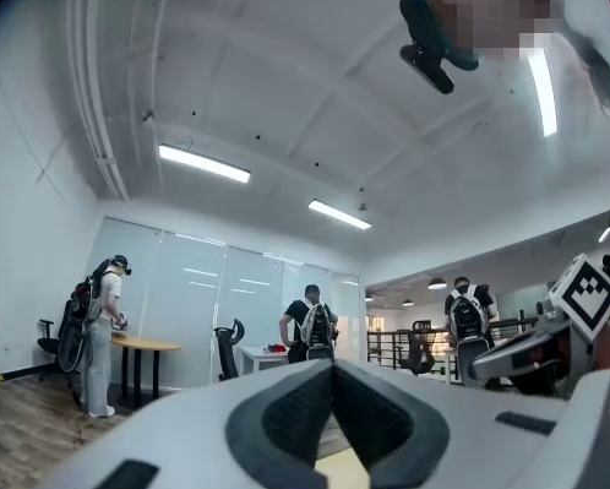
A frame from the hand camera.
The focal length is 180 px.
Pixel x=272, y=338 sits 2.79 metres from the camera.
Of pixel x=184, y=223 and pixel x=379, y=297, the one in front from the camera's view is pixel x=184, y=223.
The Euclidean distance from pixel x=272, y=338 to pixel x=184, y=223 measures 2.38 metres.
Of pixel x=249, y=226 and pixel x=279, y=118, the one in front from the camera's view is pixel x=279, y=118.
